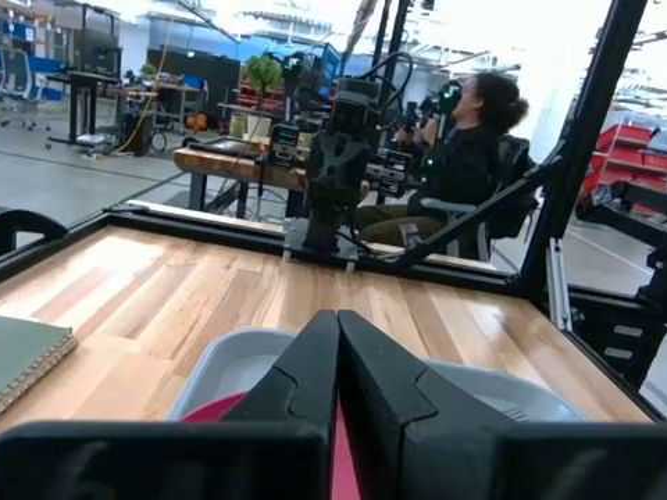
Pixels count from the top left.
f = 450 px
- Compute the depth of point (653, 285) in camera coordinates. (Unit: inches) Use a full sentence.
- In camera coordinates, point (653, 285) has a depth of 32.0 in.
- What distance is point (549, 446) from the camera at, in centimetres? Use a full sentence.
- The range from the camera to point (549, 446) is 3.7 cm.
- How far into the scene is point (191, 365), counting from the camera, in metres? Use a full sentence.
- The camera is separated from point (191, 365) by 0.412 m.
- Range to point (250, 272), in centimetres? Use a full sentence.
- In camera coordinates, point (250, 272) has a depth of 66.0 cm.
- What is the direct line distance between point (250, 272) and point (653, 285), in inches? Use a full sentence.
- A straight line from point (250, 272) to point (653, 285) would be 27.2 in long.
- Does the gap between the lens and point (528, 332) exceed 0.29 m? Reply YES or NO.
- YES.
